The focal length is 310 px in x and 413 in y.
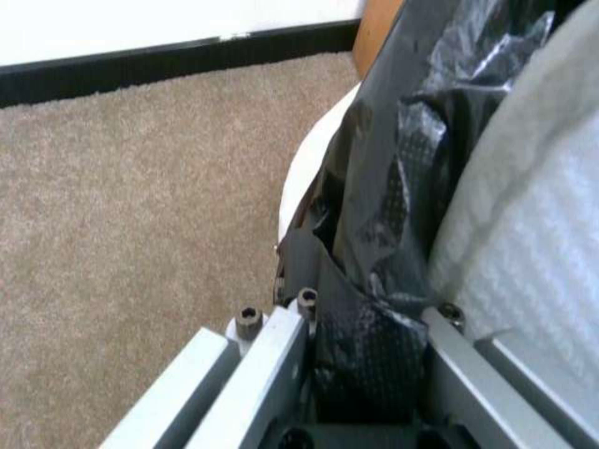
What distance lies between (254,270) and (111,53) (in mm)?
340

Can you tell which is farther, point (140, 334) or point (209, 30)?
point (209, 30)

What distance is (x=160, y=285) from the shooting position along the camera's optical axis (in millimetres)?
411

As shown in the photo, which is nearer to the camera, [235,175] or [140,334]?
[140,334]

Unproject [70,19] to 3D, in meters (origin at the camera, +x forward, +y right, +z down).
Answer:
(0.418, -0.314, -0.213)

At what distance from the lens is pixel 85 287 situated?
392 millimetres

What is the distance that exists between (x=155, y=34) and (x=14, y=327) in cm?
35.8

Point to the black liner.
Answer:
(387,205)

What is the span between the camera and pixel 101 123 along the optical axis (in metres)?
0.476

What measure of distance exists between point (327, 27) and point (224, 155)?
11.51 inches

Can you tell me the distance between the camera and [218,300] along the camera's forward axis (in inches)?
16.51

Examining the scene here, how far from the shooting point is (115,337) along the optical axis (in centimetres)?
37.9

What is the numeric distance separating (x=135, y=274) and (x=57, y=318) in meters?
0.093

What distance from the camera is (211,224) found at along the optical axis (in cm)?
45.7

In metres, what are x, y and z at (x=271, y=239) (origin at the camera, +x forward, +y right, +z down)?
(0.467, -0.040, 0.017)

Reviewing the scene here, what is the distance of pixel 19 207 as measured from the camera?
410mm

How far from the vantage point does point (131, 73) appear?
49.7 cm

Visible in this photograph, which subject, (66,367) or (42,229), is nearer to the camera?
(66,367)
